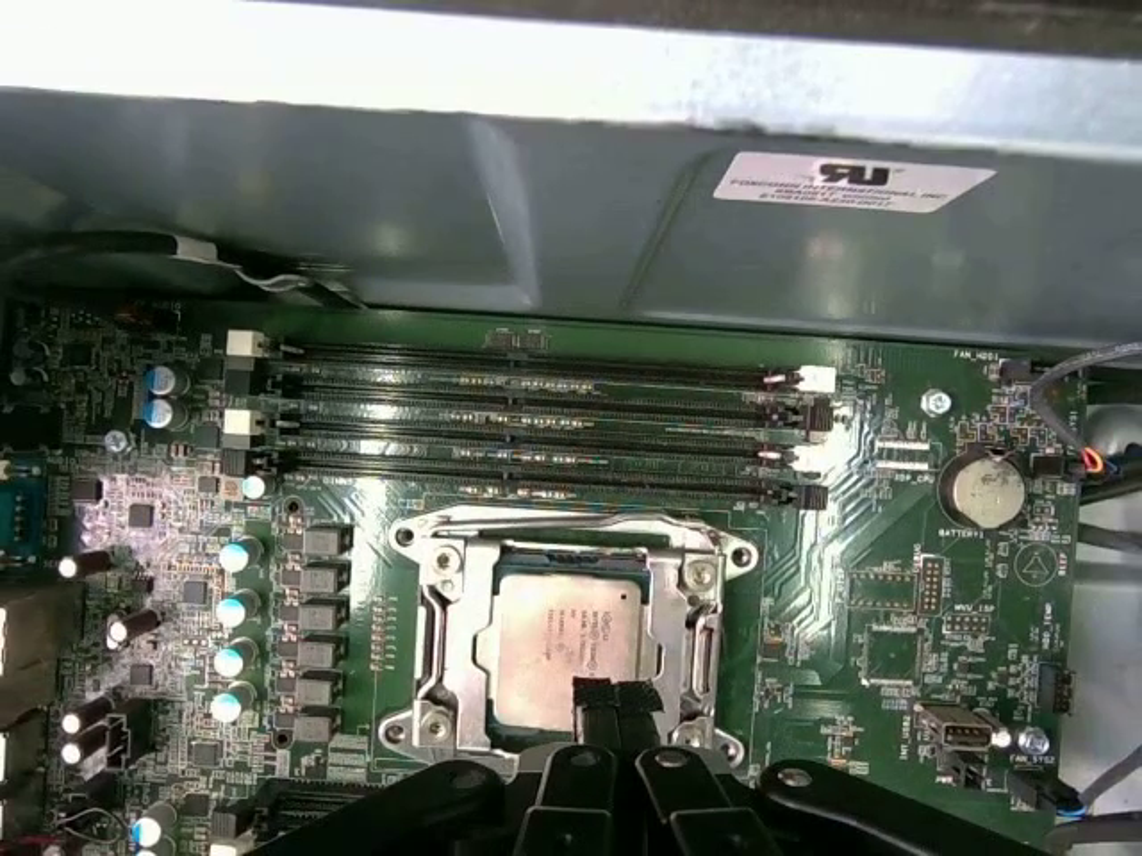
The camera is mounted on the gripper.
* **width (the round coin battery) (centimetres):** 2
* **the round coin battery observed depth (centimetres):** 19
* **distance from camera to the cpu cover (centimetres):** 19
